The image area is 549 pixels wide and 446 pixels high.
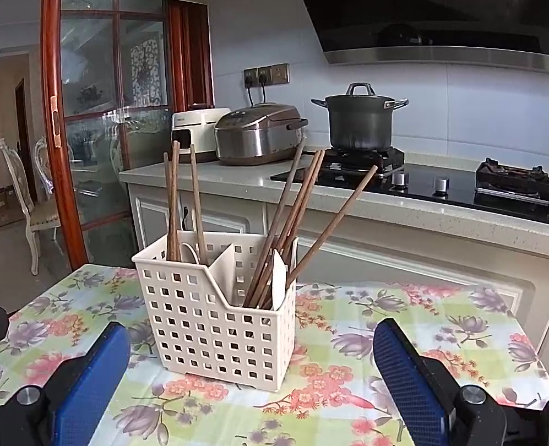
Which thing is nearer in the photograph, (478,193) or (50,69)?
(478,193)

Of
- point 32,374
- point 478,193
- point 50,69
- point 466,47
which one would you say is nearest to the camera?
point 32,374

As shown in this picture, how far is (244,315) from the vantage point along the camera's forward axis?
300 millimetres

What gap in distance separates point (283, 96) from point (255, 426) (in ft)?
4.531

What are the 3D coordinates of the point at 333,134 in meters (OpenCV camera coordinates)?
(0.175, -0.258, 0.961)

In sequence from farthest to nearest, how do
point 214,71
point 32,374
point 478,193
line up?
point 214,71, point 478,193, point 32,374

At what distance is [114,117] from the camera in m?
1.427

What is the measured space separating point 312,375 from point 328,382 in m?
0.020

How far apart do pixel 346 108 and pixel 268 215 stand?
37.1 centimetres

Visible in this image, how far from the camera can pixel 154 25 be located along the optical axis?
4.833ft

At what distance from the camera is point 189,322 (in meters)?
0.321

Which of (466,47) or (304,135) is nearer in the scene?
(466,47)

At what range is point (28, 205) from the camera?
85.57 inches

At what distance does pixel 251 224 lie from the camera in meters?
0.953

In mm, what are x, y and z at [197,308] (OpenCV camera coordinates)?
(-72, 81, 310)

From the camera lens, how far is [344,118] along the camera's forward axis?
91.6 cm

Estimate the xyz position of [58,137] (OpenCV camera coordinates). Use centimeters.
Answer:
(-88.8, -36.5, 117.4)

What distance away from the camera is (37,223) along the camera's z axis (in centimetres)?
210.7

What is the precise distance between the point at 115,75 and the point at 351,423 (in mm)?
1637

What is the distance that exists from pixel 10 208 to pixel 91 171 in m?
4.469

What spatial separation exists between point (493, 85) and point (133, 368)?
1231mm

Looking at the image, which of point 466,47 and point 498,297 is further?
point 466,47

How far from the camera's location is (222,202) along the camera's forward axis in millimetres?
1004
